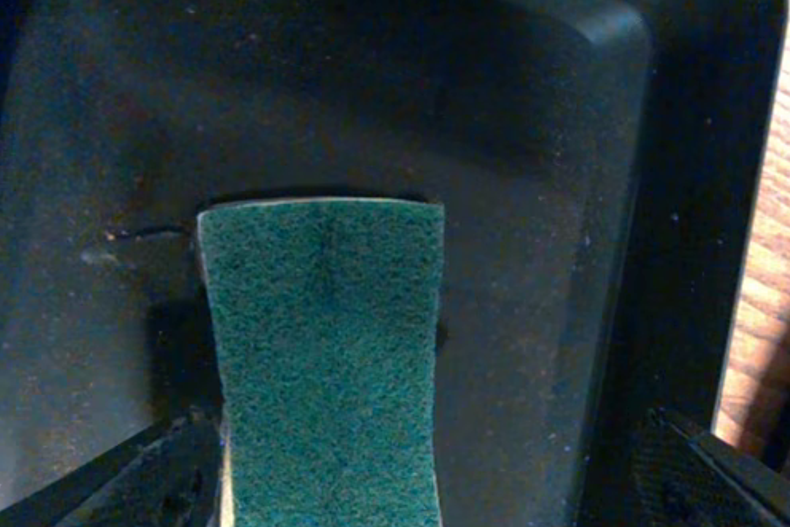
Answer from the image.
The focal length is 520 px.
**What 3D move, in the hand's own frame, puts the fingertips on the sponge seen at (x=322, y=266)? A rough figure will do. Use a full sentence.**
Reaching the sponge seen at (x=322, y=266) means the fingers travel 23 millimetres to the left, 17 millimetres up and 32 millimetres forward.

